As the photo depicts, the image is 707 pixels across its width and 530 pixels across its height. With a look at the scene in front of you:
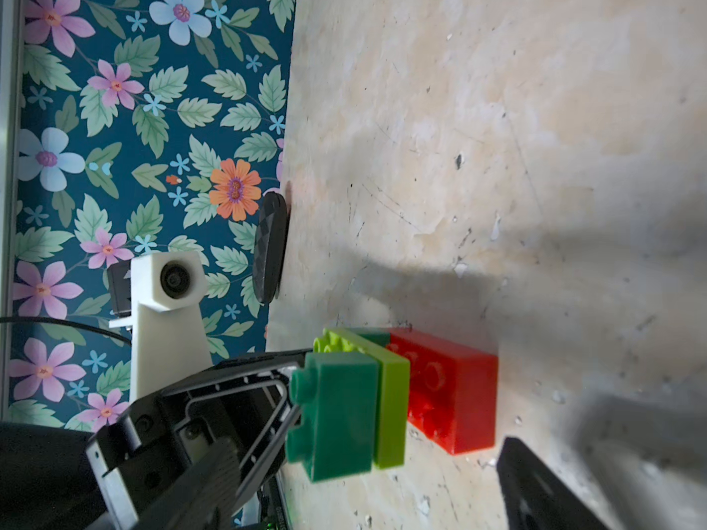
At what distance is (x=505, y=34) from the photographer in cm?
13.0

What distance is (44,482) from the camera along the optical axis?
6.82 inches

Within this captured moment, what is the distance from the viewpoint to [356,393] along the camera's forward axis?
10.2 centimetres

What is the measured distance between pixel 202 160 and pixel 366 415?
60.8 cm

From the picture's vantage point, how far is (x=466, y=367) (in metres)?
0.115

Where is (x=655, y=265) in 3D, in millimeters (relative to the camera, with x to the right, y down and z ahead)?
(73, 0, 80)

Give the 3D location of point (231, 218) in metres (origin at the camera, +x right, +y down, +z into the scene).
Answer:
(-0.226, -0.082, 0.629)

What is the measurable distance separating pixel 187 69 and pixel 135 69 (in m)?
0.078

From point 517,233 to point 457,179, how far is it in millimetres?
42

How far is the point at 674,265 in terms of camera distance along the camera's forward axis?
0.252ft

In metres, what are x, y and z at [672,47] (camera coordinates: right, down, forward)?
(0.077, -0.049, 0.080)

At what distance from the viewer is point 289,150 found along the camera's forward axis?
0.517 m

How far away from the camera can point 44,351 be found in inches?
21.78

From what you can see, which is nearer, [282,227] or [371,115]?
[371,115]

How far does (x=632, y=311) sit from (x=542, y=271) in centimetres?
2.7

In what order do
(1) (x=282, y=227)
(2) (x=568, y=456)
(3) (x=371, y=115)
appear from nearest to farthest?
(2) (x=568, y=456) → (3) (x=371, y=115) → (1) (x=282, y=227)

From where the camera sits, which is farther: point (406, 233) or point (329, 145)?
point (329, 145)

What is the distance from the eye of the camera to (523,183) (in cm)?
11.7

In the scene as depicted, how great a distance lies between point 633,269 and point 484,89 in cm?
8.9

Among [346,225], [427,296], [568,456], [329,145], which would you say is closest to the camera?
[568,456]

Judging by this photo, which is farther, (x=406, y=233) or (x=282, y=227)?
(x=282, y=227)

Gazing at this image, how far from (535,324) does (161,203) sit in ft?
2.064

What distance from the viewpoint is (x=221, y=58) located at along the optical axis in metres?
0.593
